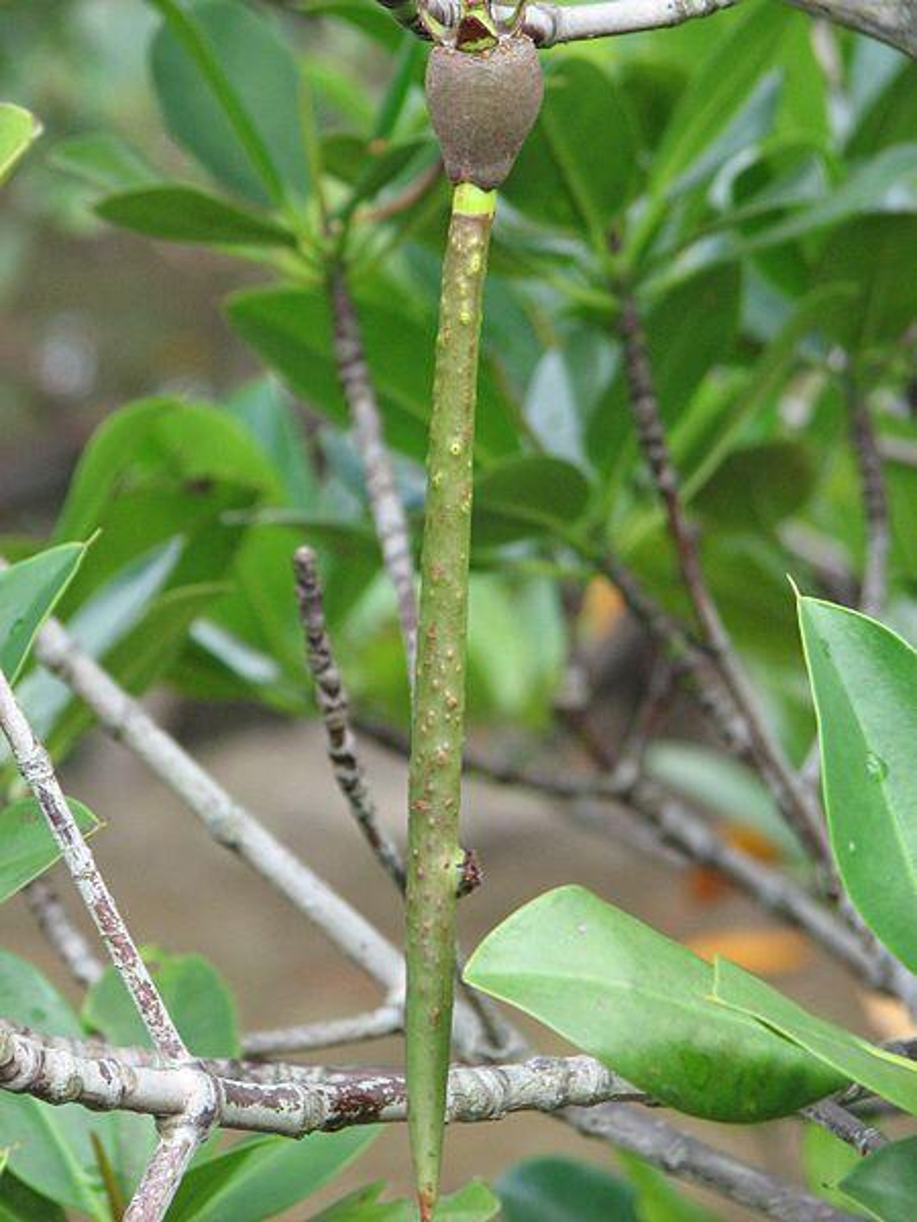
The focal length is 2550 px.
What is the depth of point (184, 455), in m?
1.174
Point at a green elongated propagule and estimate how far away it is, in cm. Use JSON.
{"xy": [471, 159], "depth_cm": 63.6}
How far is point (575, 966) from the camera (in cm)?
63.0
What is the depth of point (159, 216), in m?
0.964
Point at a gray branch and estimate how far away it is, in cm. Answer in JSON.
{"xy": [373, 461], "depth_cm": 93.5}
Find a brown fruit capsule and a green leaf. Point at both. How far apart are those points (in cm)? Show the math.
Brown fruit capsule: at (483, 106), depth ~ 63.2 cm
Green leaf: at (640, 1009), depth ~ 63.2 cm
Difference in the image plane ~ 22.7 cm
Depth difference = 63.2 - 63.2 = 0.0 cm
Distance = sqrt(difference in the image plane**2 + depth difference**2) = sqrt(22.7**2 + 0.0**2) = 22.7 cm
